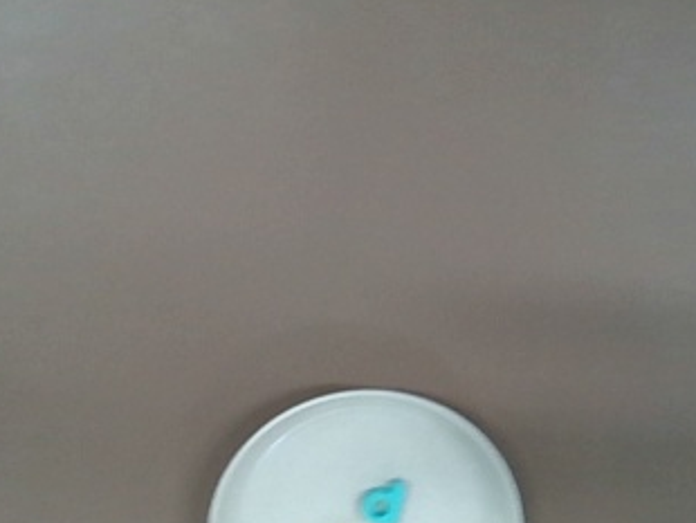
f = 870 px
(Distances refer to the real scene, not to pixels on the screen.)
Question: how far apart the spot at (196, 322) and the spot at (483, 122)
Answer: Looks like 9 inches.

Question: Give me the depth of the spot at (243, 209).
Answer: Looks like 21 inches.

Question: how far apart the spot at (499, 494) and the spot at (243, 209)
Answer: Estimated: 10 inches.

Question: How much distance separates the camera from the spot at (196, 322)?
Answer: The spot at (196, 322) sits about 21 inches away.

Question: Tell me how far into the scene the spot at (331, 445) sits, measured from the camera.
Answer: I'd say 22 inches.

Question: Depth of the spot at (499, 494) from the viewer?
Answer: The camera is 22 inches from the spot at (499, 494).

